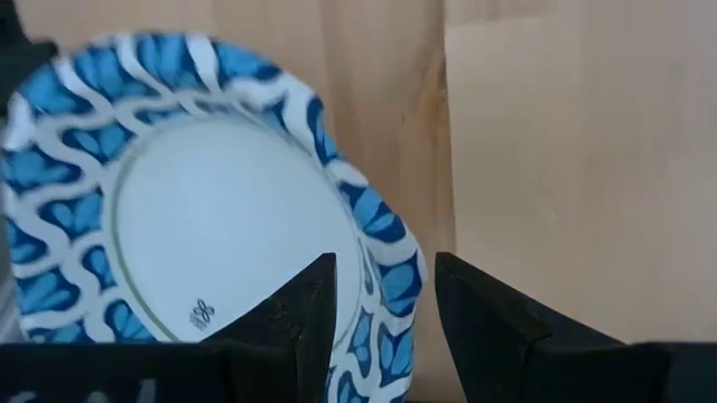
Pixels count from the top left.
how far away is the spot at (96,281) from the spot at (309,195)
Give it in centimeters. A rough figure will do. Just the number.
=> 12
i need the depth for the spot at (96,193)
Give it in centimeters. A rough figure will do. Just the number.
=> 16
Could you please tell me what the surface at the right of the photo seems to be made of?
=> Light-coloured wood
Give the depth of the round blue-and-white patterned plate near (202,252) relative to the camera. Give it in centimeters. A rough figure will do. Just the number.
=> 18
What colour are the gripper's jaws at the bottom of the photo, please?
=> Black
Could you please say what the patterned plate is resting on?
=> The patterned plate is on the wooden surface.
